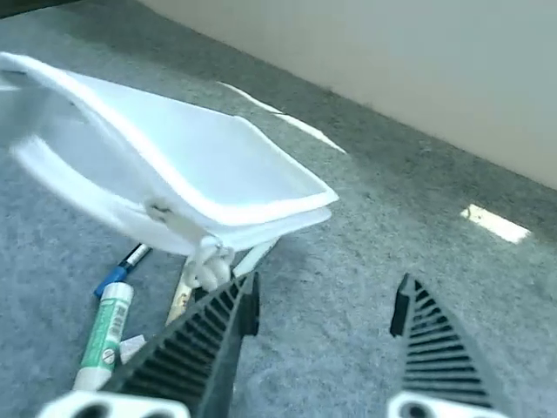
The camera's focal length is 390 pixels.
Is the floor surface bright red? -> No, it's grey-blue.
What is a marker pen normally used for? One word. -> Writing
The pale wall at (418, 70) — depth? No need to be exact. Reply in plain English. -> Roughly 47 centimeters from the viewpoint.
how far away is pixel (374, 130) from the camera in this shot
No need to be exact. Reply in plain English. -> Roughly 48 centimeters from the viewpoint.
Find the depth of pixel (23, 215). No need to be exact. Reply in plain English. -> 33 centimeters.
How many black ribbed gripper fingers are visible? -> Two
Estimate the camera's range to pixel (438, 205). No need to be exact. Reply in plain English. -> I'd say 40 centimeters.
